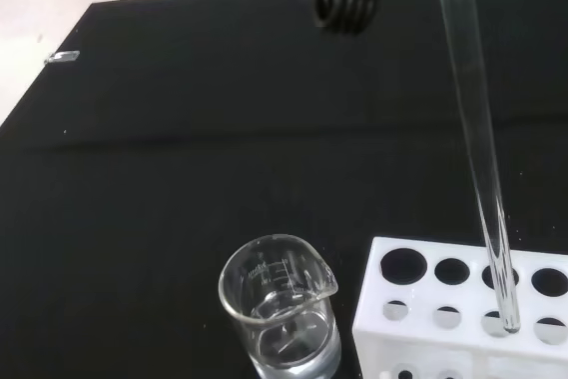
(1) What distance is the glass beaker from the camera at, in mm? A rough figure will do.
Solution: 443 mm.
